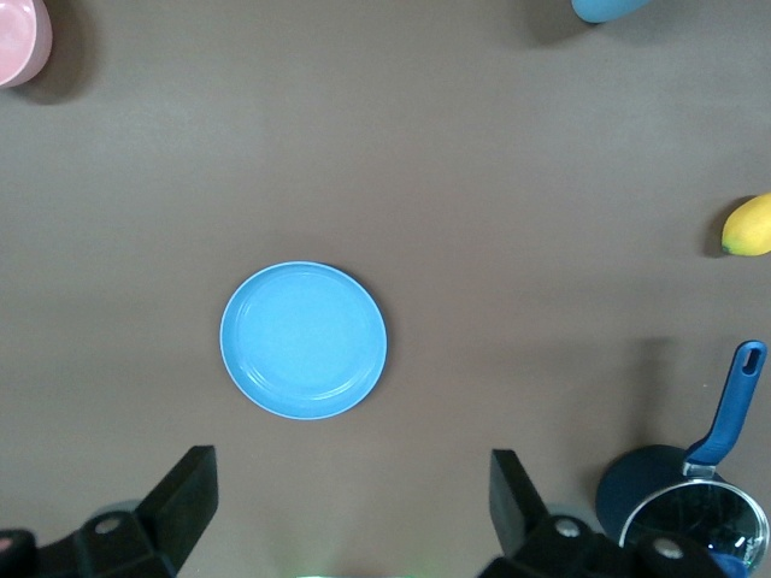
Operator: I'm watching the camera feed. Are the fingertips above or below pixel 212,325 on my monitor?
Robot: below
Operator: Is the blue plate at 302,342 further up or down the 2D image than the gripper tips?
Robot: up
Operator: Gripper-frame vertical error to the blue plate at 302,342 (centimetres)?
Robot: 5.1 cm down
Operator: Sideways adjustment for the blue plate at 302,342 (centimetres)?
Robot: 9.0 cm to the left
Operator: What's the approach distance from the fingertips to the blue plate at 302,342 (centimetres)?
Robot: 40.7 cm
